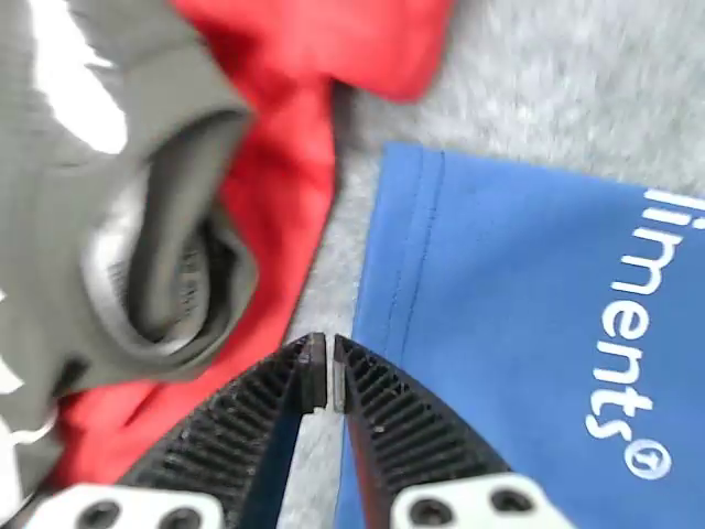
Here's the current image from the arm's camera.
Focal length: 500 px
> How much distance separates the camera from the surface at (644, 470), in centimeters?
about 15.9 centimeters
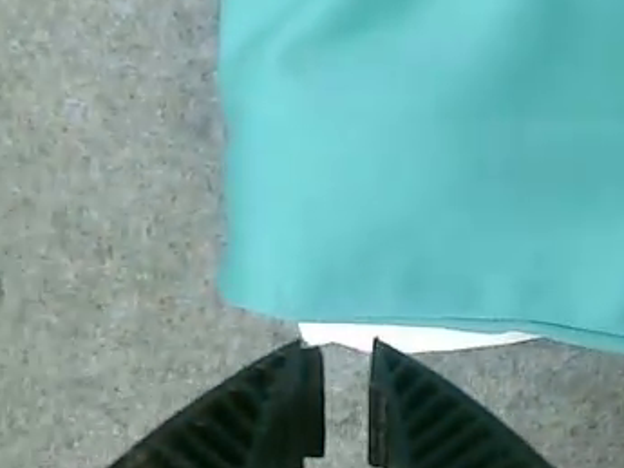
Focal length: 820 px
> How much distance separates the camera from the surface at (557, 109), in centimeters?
about 17.1 centimeters
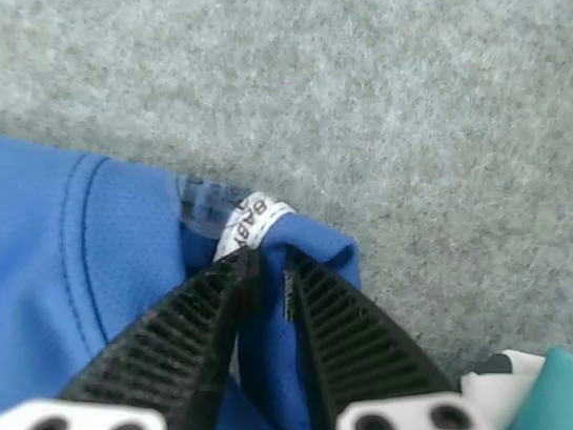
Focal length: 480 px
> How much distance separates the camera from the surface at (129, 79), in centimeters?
about 11.9 centimeters
